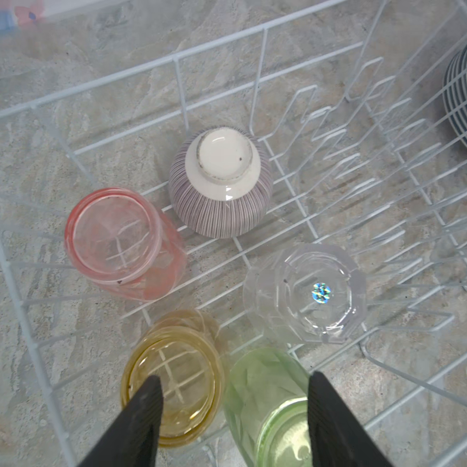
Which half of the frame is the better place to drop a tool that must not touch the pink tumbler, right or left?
right
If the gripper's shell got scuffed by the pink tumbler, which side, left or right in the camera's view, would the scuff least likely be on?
right
